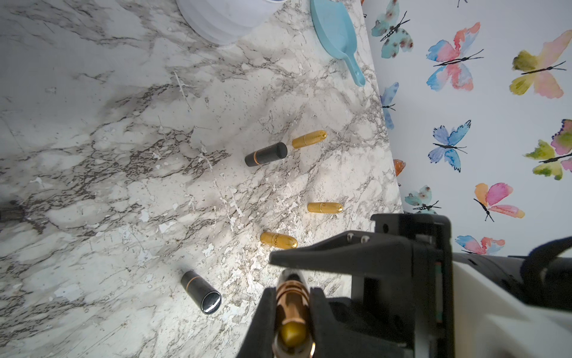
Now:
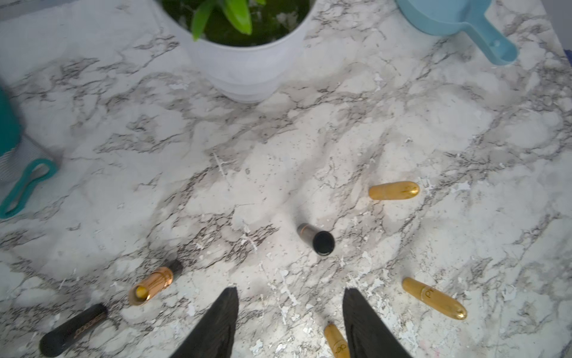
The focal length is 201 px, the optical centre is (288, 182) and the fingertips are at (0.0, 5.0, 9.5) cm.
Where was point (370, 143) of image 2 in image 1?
[294, 109]
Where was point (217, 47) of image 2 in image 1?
out of view
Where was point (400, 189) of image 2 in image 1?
[316, 134]
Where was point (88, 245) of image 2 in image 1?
out of view
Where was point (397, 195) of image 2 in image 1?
[313, 139]
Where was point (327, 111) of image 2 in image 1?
[269, 75]
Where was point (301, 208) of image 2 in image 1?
[248, 143]
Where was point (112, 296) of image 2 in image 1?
[33, 195]
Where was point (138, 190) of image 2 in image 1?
[80, 80]
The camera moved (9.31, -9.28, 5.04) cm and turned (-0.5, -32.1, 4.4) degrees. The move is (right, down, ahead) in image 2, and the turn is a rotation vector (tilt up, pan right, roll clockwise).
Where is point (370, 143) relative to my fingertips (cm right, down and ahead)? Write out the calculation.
Match in image 1: (294, 109)
Lens distortion: small, but non-square pixels can throw off triangulation
Depth by eye ≈ 27.0 cm
Right of the camera ≈ 11.0 cm
Down from the camera ≈ -4.8 cm
From the fingertips = (right, down, depth) − fingertips = (11.0, -4.8, 27.0) − (0.0, 5.0, 9.5) = (11.0, -9.8, 17.5) cm
If I closed now, would that point be between the fingertips? no
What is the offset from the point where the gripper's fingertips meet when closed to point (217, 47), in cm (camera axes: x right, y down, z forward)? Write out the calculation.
Match in image 1: out of view, so can't triangulate
Depth by eye ≈ 13.5 cm
Right of the camera ≈ -4.8 cm
Down from the camera ≈ -8.5 cm
From the fingertips = (right, down, depth) − fingertips = (-4.8, -8.5, 13.5) − (0.0, 5.0, 9.5) = (-4.8, -13.5, 4.0) cm
If I closed now, would that point be between the fingertips? no
